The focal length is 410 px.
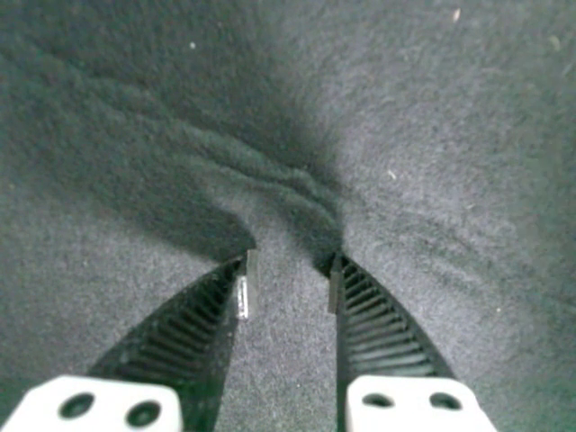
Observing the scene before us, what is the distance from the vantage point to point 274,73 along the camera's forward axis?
98mm

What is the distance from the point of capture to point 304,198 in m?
0.111

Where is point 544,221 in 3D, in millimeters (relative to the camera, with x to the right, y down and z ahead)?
(71, 2, 114)

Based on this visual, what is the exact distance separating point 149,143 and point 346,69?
0.053 meters

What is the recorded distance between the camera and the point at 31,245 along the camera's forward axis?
117 millimetres

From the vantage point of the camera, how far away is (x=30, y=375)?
137 millimetres

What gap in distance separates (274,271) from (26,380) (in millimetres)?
94

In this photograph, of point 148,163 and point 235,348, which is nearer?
point 148,163

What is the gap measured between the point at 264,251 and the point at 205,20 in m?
0.061

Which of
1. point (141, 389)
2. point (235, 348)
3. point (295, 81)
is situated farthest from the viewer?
point (235, 348)

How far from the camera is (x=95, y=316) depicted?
0.417ft

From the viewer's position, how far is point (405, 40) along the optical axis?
95mm

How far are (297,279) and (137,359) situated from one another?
0.166 feet

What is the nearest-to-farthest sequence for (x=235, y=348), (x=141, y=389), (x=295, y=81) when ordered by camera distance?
(x=141, y=389) → (x=295, y=81) → (x=235, y=348)

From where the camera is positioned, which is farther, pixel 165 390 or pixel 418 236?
pixel 418 236

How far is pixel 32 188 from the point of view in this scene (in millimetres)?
110

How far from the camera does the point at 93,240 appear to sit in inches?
4.60

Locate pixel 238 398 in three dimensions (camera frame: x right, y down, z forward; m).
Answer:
(-0.017, 0.063, 0.141)

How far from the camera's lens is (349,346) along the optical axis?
9.1 cm

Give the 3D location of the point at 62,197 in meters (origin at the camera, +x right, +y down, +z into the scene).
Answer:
(-0.061, -0.005, 0.111)

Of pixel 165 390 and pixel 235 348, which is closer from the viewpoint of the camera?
pixel 165 390

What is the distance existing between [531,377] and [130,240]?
137mm

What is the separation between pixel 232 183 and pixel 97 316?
62 millimetres
